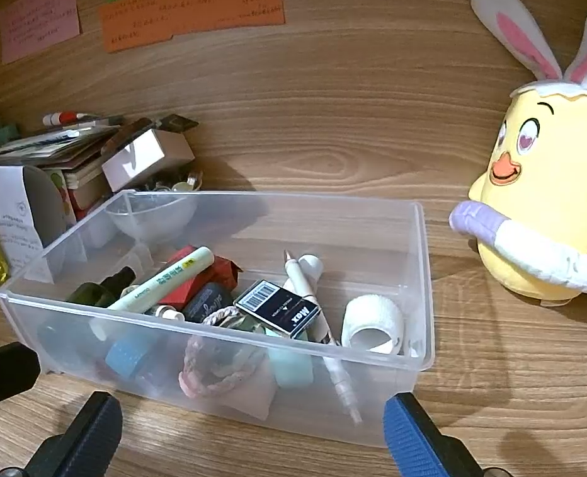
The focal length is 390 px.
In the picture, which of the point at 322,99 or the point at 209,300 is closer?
the point at 209,300

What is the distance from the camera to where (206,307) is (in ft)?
0.832

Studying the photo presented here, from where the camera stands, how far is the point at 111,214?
314 millimetres

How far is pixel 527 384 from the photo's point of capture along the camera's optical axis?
0.212 meters

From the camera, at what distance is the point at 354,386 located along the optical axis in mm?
161

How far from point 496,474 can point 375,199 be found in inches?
9.02

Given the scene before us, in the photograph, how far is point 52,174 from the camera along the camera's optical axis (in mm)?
338

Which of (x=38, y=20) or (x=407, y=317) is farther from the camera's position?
(x=38, y=20)

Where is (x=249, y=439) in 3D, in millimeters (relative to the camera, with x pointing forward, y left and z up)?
(194, 23, -110)

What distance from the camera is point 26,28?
368mm

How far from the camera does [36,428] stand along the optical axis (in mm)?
192

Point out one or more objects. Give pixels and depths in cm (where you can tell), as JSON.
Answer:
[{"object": "black barcode box", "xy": [276, 308], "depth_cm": 23.4}, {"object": "pink hair tie", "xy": [216, 368]}, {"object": "pen", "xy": [298, 276], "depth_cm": 27.5}, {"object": "clear plastic bin", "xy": [422, 283]}, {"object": "white tape roll", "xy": [375, 324], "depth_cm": 22.1}, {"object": "white-green tube", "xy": [163, 283], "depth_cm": 24.8}]

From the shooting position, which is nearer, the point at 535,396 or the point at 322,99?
the point at 535,396

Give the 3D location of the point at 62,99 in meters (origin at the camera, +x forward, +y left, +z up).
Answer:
(0.415, 0.286, 0.191)

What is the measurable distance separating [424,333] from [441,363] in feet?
0.319

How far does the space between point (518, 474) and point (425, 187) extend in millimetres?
297

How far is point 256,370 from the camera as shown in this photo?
0.562 ft

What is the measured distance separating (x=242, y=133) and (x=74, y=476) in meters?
0.380
